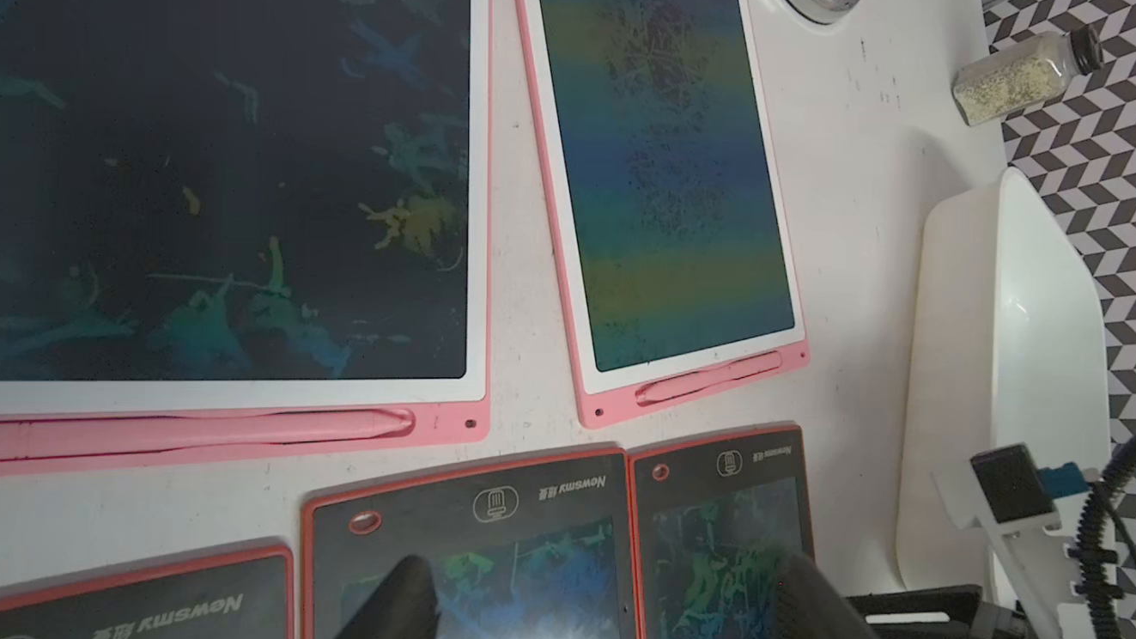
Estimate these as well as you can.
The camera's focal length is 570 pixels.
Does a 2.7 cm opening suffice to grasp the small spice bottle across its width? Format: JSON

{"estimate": false}

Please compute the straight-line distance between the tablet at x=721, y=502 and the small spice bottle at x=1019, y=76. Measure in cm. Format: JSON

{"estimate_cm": 53.8}

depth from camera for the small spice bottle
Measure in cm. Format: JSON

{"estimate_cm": 57.8}

